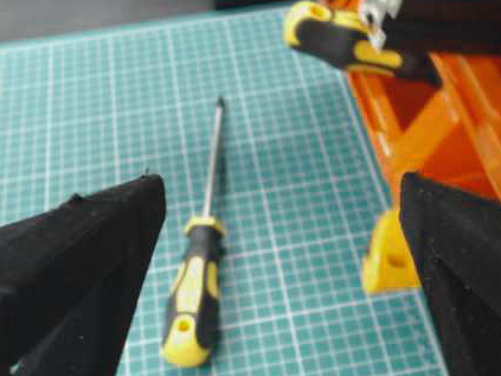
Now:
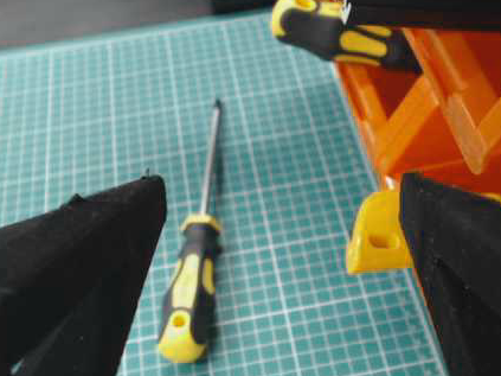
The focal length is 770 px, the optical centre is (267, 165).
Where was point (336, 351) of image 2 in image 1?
[342, 355]
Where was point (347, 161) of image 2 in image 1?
[351, 163]
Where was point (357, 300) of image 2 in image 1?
[361, 304]
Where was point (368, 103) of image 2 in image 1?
[382, 114]
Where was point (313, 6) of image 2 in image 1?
[327, 15]
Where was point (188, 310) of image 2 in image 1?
[193, 314]
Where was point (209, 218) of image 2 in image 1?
[213, 221]
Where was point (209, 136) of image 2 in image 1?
[211, 136]
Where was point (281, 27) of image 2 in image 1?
[295, 37]
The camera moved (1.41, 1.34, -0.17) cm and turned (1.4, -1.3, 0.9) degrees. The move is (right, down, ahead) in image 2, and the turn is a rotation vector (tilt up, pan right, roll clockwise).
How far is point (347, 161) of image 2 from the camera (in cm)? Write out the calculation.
Same point in image 1: (351, 163)
Lens distortion: small
With the camera's turn undone = (351, 163) rotated by (-1.4, 1.3, -0.9) degrees = (369, 180)
Parallax in x = 369 - 347 = 22 px
Pixels from centre = 369 - 267 = 102 px
Depth = (focal length * move right - pixels from centre * move ahead) / parallax = (770 * 1.41 - 102 * (-0.17)) / 22 = (1085.7 - (-17.34)) / 22 = 1103.04 / 22 = 50.1 cm
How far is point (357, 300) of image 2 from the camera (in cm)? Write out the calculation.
Same point in image 1: (361, 304)
Lens distortion: small
With the camera's turn undone = (361, 304) rotated by (-1.4, 1.3, -0.9) degrees = (382, 322)
Parallax in x = 382 - 357 = 25 px
Pixels from centre = 382 - 267 = 115 px
Depth = (focal length * move right - pixels from centre * move ahead) / parallax = (770 * 1.41 - 115 * (-0.17)) / 25 = (1085.7 - (-19.55)) / 25 = 1105.25 / 25 = 44.2 cm
